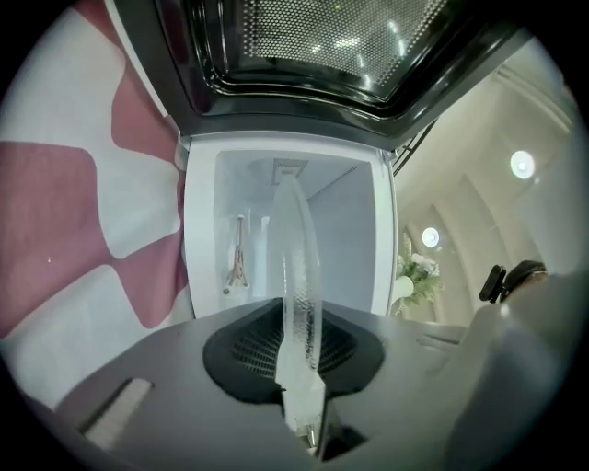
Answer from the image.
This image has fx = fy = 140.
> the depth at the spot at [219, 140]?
11.3 centimeters
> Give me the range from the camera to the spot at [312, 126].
10.7 centimeters
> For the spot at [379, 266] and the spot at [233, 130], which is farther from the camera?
the spot at [379, 266]
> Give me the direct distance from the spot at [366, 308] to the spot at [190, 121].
28.0 centimeters
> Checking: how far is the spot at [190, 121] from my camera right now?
8.1 centimeters
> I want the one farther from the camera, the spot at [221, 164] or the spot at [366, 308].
the spot at [366, 308]
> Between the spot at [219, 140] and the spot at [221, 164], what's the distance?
2.4 centimeters
